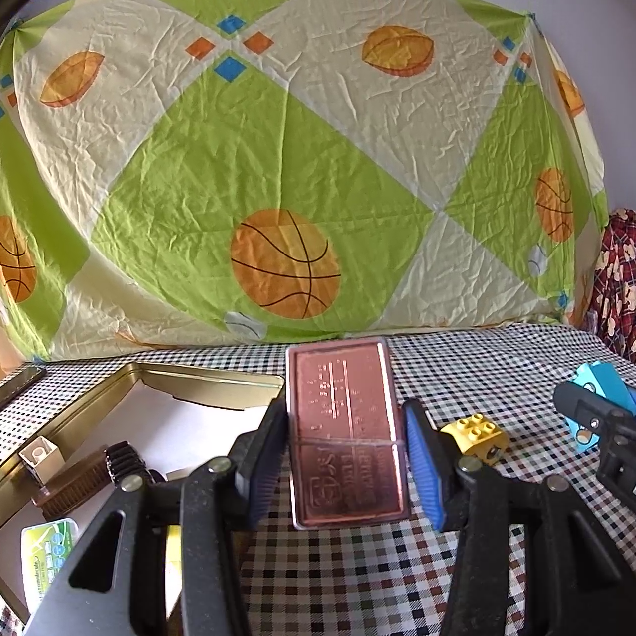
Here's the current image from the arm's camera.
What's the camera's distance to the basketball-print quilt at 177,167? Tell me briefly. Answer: Maybe 32.2cm.
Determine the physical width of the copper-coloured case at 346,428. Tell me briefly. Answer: About 4.0cm across.
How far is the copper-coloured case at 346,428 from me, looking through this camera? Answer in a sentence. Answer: The copper-coloured case at 346,428 sits about 10.5cm away.
